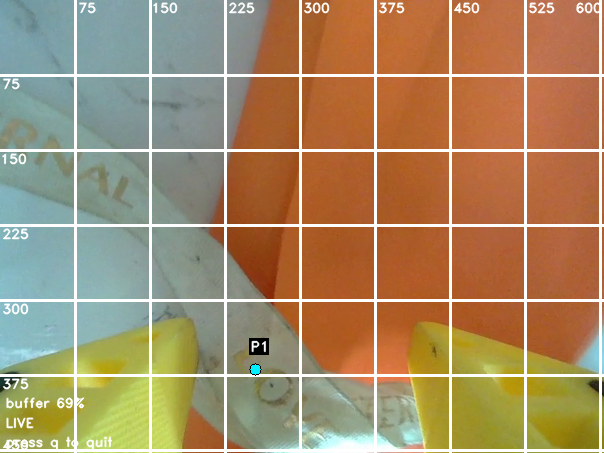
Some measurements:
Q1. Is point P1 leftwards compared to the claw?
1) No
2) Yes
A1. 2

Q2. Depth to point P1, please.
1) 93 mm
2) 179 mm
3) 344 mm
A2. 1

